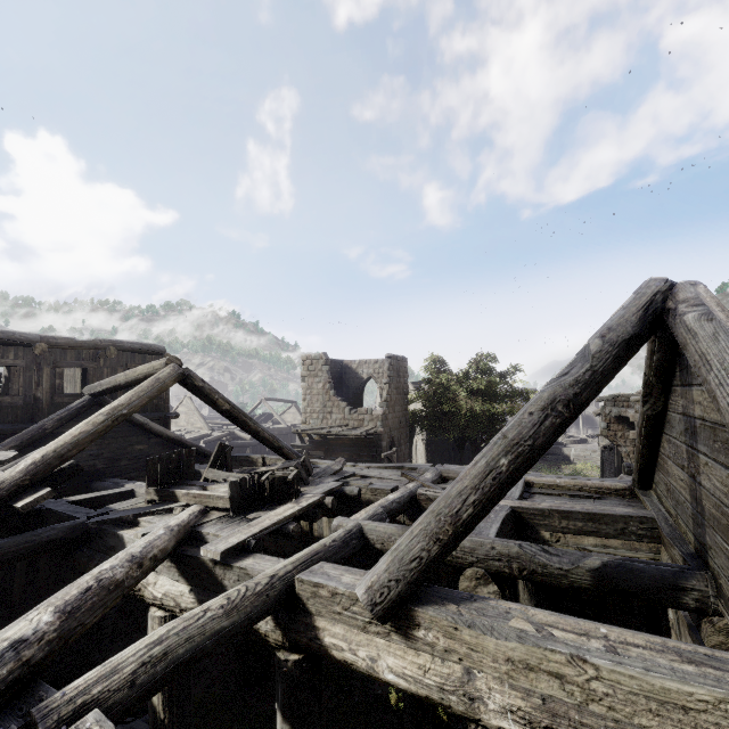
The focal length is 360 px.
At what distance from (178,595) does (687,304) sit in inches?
278

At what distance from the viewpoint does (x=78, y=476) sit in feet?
34.6

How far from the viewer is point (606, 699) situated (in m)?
2.73

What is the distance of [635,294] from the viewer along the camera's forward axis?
163 inches

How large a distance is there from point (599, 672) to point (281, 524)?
429 centimetres

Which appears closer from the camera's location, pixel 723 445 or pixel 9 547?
pixel 723 445

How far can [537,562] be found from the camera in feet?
14.7

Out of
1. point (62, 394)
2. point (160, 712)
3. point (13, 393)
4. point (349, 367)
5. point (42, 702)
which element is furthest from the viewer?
point (349, 367)

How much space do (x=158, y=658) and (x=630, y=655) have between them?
3.71m

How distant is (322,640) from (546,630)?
90.0 inches

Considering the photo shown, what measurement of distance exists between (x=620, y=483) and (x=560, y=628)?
6000 mm

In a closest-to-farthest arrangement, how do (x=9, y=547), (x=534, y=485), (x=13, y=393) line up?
(x=9, y=547)
(x=534, y=485)
(x=13, y=393)

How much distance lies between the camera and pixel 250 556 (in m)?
4.95

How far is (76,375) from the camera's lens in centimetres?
1542

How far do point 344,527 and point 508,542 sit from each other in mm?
2400

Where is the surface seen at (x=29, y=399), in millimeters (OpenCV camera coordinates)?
(-10886, 1127, 11828)

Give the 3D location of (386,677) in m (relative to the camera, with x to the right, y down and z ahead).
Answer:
(0.22, 3.03, 3.54)

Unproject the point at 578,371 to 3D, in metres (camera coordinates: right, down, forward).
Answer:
(2.30, 0.08, 3.92)

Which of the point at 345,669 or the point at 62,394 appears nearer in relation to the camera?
the point at 345,669

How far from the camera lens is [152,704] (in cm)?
511

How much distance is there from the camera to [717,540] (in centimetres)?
353

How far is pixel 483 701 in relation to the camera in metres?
3.06

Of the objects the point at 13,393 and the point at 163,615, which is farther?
the point at 13,393
